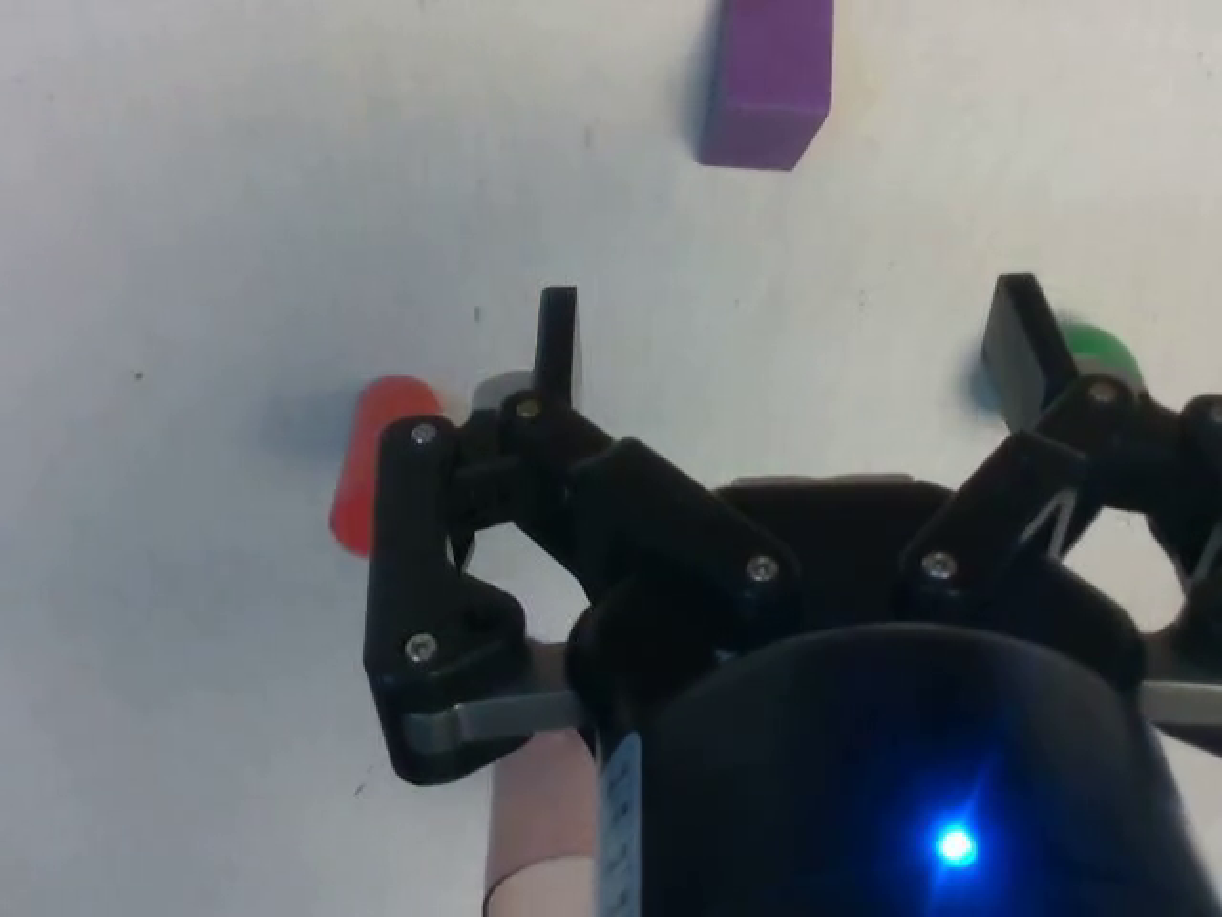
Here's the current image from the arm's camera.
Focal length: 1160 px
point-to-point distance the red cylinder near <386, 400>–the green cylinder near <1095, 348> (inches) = 9.0
